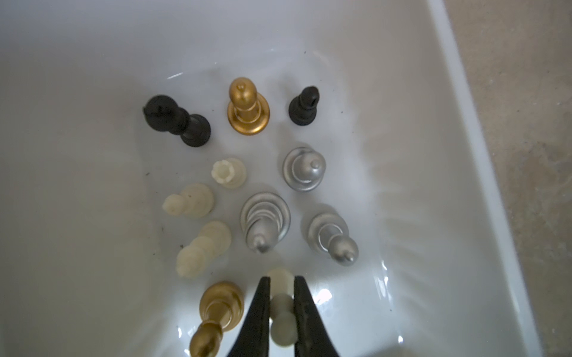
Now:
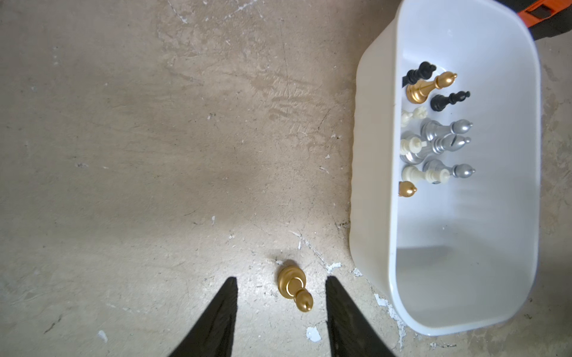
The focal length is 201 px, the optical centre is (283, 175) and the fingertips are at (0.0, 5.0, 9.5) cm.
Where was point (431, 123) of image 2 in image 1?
[297, 153]
